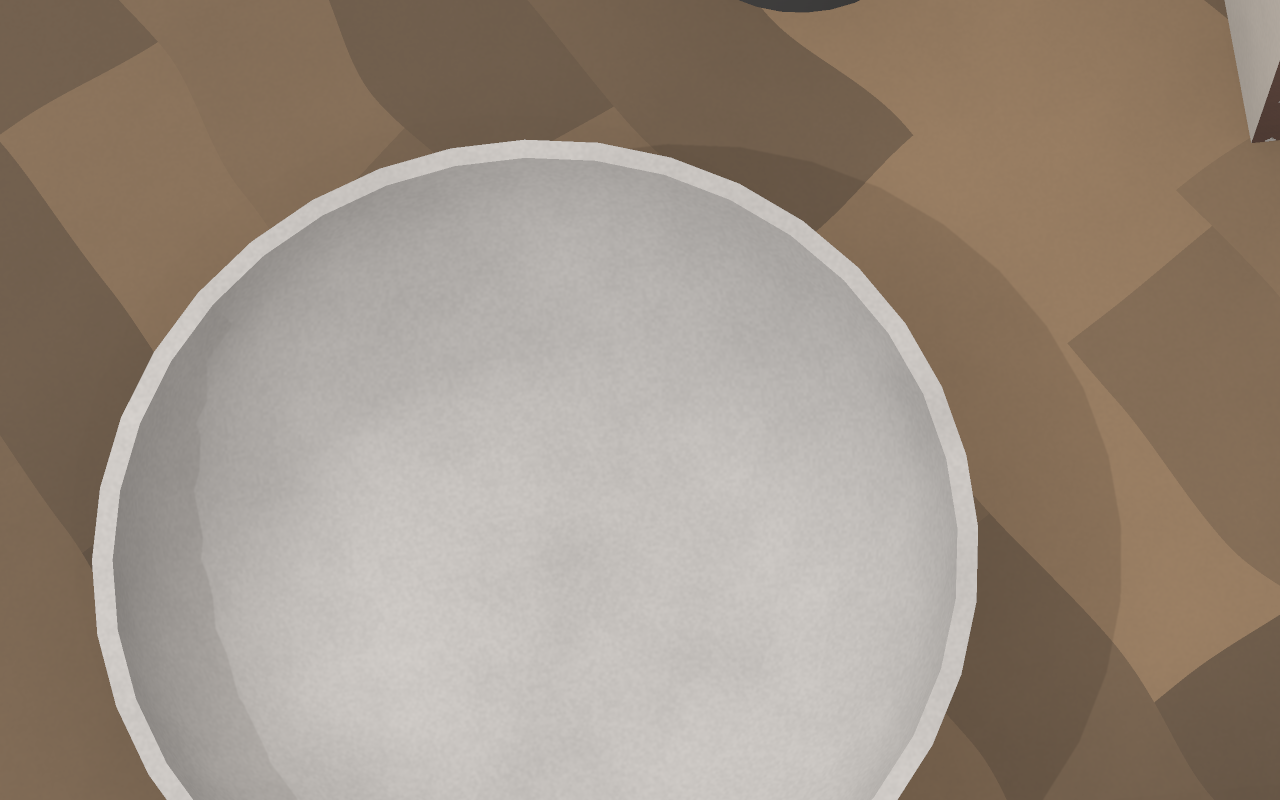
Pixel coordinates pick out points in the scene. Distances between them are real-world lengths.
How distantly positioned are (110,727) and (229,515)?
0.122 feet

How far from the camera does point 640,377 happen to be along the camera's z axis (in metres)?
0.559

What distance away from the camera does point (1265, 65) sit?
0.559 meters

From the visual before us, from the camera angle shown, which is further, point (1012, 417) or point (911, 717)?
point (1012, 417)

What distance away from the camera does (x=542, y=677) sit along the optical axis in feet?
1.786

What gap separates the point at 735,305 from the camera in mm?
552

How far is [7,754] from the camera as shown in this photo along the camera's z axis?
21.48 inches

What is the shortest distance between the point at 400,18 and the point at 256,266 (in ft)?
0.223

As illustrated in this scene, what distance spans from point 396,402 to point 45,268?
63 mm

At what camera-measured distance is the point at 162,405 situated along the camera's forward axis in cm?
53.3

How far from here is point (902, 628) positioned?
53.1 cm

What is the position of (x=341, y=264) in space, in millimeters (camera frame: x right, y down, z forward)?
(-46, -21, 549)

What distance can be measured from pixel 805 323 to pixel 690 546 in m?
0.039

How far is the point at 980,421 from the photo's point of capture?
0.562 m

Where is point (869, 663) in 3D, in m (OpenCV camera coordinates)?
(0.034, 0.039, 0.534)

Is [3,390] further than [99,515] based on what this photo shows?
Yes
